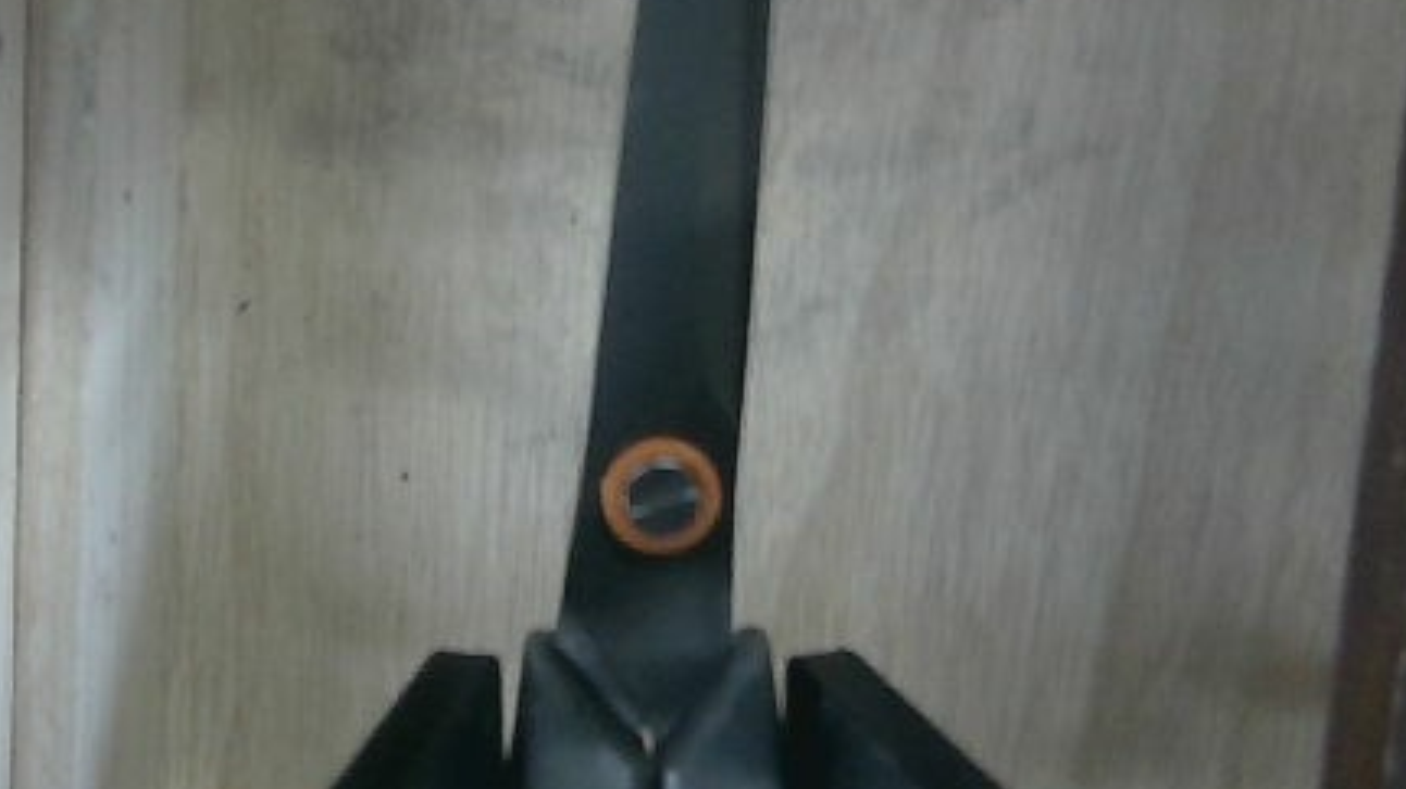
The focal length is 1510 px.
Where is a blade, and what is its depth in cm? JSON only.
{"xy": [647, 617], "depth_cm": 13.8}
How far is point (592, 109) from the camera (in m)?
0.233
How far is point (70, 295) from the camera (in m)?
0.208
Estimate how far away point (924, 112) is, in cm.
22.8
